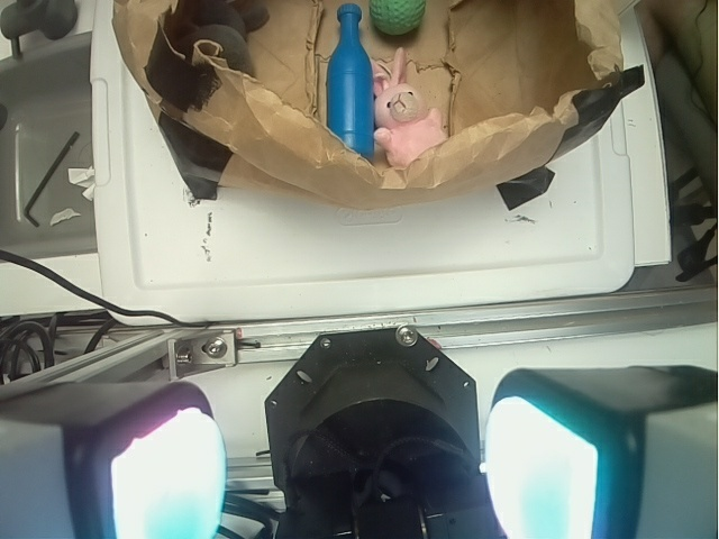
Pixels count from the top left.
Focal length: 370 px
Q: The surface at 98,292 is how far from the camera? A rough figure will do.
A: 298 millimeters
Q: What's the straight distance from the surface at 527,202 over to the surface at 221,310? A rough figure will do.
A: 258 millimeters
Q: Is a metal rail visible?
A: Yes
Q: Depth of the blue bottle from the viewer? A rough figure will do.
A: 256 millimeters
